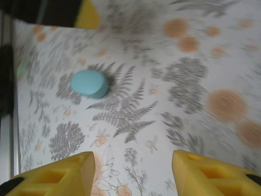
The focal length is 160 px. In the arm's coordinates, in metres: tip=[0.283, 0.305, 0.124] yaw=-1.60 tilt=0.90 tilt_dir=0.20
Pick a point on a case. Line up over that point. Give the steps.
Case: at (90, 83)
Where the gripper would land: (158, 164)
Offset right in the image ≈ -0.089 m
Offset up in the image ≈ 0.112 m
Image right, in the arm's axes = (cos(yaw), sin(yaw)) = (cos(-1.60), sin(-1.60)) = (-0.029, -1.000)
Image up, in the arm's axes = (-sin(yaw), cos(yaw)) = (1.000, -0.029)
Move = offset right × image right + offset up × image up = -0.089 × (-0.029, -1.000) + 0.112 × (1.000, -0.029) = (0.115, 0.086) m
New position = tip + move = (0.283, 0.305) + (0.115, 0.086) = (0.398, 0.391) m
Distance to move = √(0.115² + 0.086²) = 0.144 m
Already lined up (within 0.02 m)? 0.144 ≥ 0.02, so no
